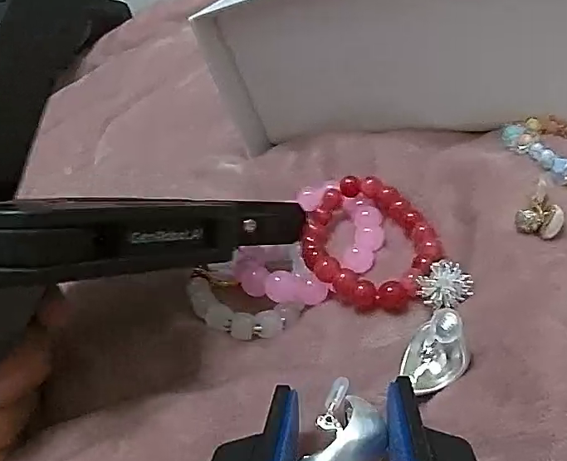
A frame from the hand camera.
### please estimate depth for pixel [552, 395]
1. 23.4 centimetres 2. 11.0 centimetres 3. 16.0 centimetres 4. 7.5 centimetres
2

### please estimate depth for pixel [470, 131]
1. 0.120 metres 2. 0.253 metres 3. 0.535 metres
2

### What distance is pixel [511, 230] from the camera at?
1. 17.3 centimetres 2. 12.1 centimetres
1

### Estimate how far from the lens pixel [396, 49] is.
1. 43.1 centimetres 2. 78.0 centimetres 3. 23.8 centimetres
3

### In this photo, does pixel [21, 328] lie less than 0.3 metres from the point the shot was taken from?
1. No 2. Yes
2

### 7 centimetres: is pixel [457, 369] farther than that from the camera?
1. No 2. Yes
2

